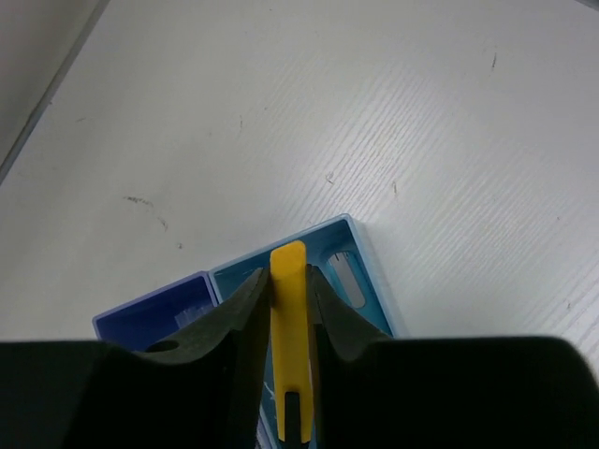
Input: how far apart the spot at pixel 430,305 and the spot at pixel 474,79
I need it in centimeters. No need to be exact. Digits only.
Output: 14
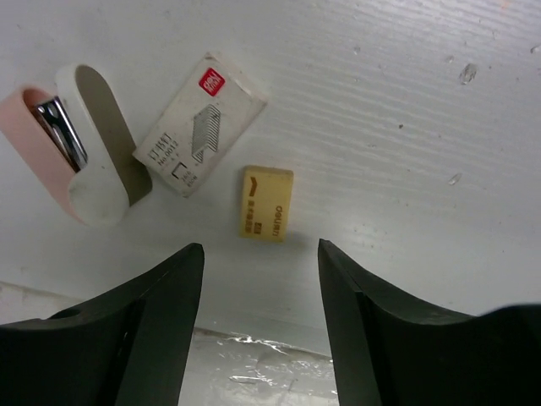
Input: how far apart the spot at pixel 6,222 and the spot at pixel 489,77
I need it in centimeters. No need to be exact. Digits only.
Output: 24
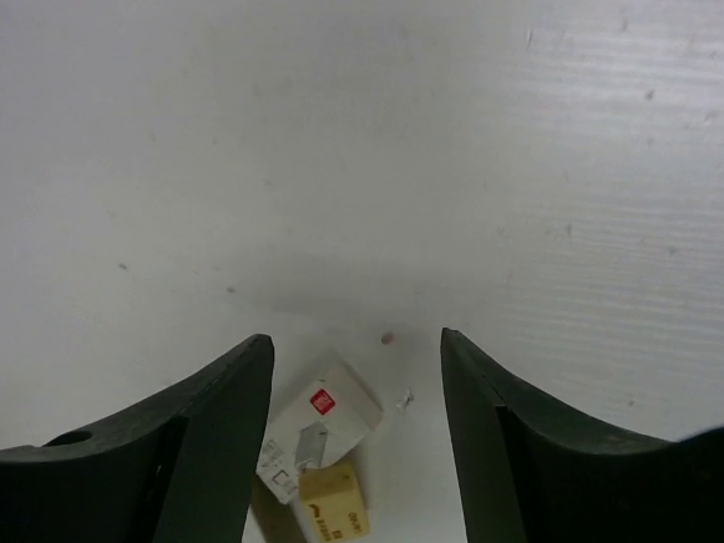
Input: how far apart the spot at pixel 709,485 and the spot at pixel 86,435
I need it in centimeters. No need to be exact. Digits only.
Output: 8
